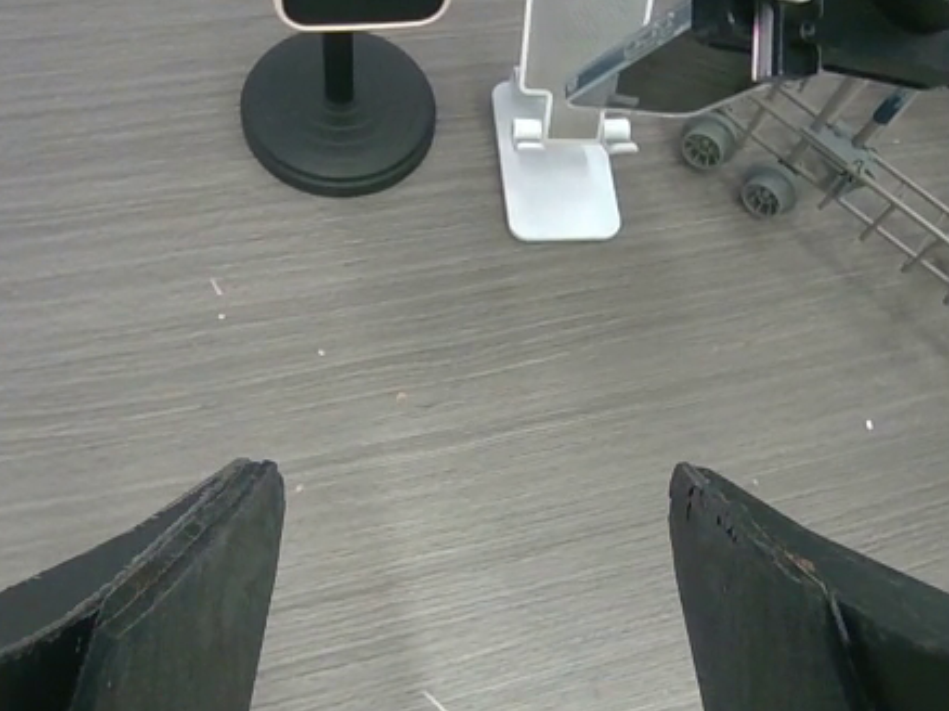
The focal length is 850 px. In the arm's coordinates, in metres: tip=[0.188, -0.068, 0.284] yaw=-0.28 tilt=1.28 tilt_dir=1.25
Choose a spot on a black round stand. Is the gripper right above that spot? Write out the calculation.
Black round stand: at (334, 102)
Where the gripper would land: (405, 635)
Offset right in the image ≈ -0.052 m
Offset up in the image ≈ 0.286 m
Image right, in the arm's axes = (cos(yaw), sin(yaw)) = (cos(-0.28), sin(-0.28)) = (0.961, -0.276)
Image up, in the arm's axes = (-sin(yaw), cos(yaw)) = (0.276, 0.961)
Move = offset right × image right + offset up × image up = -0.052 × (0.961, -0.276) + 0.286 × (0.276, 0.961) = (0.029, 0.289) m
New position = tip + move = (0.188, -0.068) + (0.029, 0.289) = (0.217, 0.221) m
Distance to move = √(0.029² + 0.289²) = 0.290 m
Lined up (within 0.02 m)? 0.290 ≥ 0.02, so no
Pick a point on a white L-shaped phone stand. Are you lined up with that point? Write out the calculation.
White L-shaped phone stand: at (557, 150)
Where the gripper would land: (405, 635)
Offset right in the image ≈ 0.079 m
Offset up in the image ≈ 0.278 m
Image right, in the arm's axes = (cos(yaw), sin(yaw)) = (cos(-0.28), sin(-0.28)) = (0.961, -0.276)
Image up, in the arm's axes = (-sin(yaw), cos(yaw)) = (0.276, 0.961)
Move = offset right × image right + offset up × image up = 0.079 × (0.961, -0.276) + 0.278 × (0.276, 0.961) = (0.153, 0.245) m
New position = tip + move = (0.188, -0.068) + (0.153, 0.245) = (0.341, 0.177) m
Distance to move = √(0.153² + 0.245²) = 0.289 m
Lined up (within 0.02 m)? 0.289 ≥ 0.02, so no
